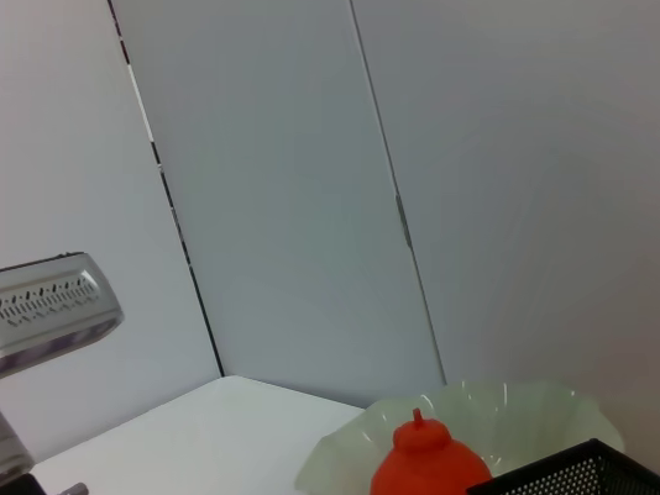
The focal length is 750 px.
(1) Of the point at [116, 29] and the point at [68, 477], is the latter farther from the camera?
Solution: No
(2) depth of the point at [122, 4]
Solution: 90.0 cm
(3) Which one is closer up, the point at [261, 119] or the point at [262, 310]?
Solution: The point at [261, 119]
(4) does the camera sit more than 120 cm from the point at [52, 428]
Solution: No
(5) What is the depth value of the point at [135, 390]?
Solution: 92.7 cm
(6) dist the point at [135, 390] to the point at [68, 477]?
Solution: 15.8 cm
(7) How far would I have to move to get from the point at [262, 310] to the point at [52, 428] in a straight line?
Solution: 27.4 cm
